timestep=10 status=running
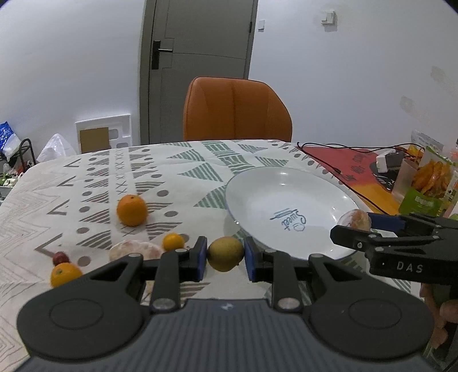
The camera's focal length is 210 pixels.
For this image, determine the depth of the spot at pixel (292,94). It's about 121.5cm away.
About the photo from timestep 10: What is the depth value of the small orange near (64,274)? Roughly 14.7cm.
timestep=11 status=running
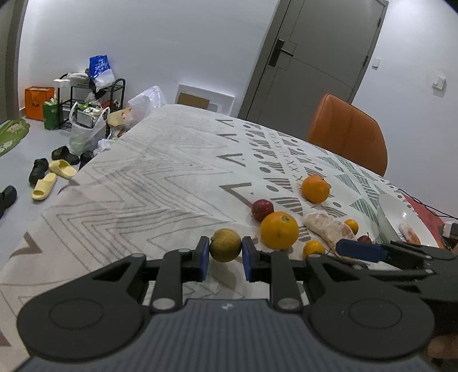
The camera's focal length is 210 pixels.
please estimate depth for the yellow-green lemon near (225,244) Maybe 13.8cm.
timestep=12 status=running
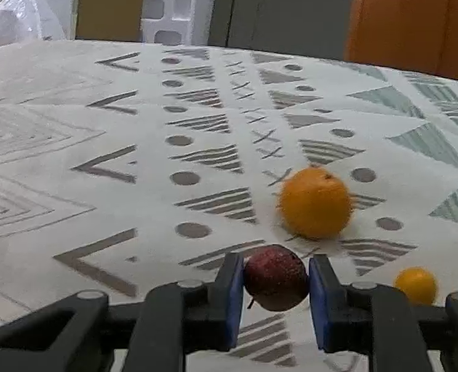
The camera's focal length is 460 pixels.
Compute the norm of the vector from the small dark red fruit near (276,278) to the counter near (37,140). Roughly 23.9cm.
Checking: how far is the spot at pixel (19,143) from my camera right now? About 30.1cm from the camera.
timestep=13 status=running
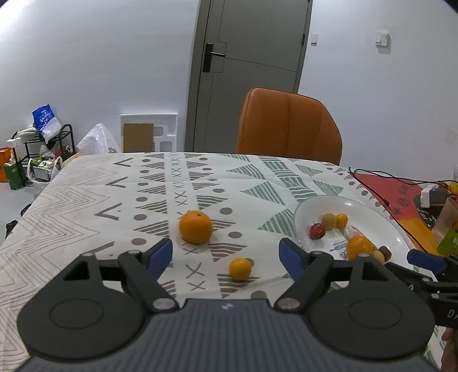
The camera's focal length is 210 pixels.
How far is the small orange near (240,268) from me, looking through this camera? The depth is 21.7cm.
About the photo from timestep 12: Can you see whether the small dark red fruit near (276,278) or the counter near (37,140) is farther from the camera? The more distant is the counter.
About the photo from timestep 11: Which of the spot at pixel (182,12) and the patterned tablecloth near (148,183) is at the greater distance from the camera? My answer is the spot at pixel (182,12).
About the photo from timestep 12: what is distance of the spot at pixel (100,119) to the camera Around 33.8cm.
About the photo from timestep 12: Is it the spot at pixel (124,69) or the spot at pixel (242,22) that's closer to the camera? The spot at pixel (124,69) is the nearer one.
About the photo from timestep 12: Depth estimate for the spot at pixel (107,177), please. The camera is 28.3cm from the spot at pixel (107,177).
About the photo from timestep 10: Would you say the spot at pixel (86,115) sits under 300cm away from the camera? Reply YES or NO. YES
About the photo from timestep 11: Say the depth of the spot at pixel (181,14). Somewhere near 116.4cm.
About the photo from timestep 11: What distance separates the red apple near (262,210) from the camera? I'd estimate 22.6cm.
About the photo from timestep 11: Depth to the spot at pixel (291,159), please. Looks like 38.6cm.
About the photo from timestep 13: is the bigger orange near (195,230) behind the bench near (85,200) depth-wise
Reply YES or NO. NO
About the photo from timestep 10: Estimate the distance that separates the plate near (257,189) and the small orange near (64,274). ~28.7cm
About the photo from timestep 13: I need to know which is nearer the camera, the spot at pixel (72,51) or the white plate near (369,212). The white plate near (369,212), it seems.
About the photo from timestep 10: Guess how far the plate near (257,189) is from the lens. 33.3cm.
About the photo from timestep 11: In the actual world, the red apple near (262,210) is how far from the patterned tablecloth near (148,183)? Around 12.7cm.
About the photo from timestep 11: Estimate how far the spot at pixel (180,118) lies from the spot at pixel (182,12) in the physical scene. Looks like 143.8cm.
